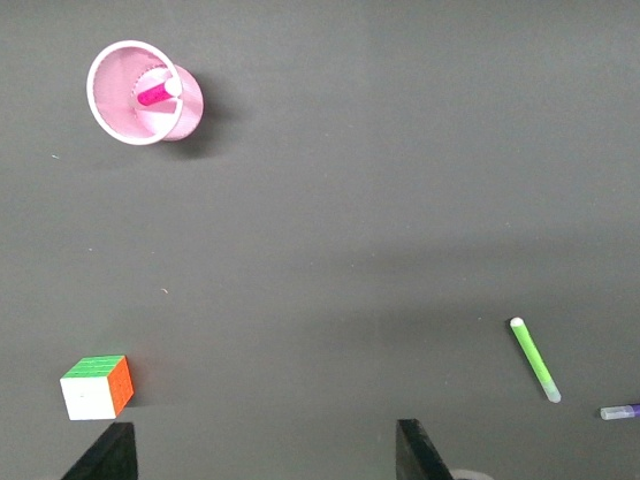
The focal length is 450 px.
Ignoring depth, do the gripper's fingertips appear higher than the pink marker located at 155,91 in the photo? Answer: no
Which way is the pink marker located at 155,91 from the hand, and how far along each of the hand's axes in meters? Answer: left: 0.128, up: 0.224, forward: 0.292
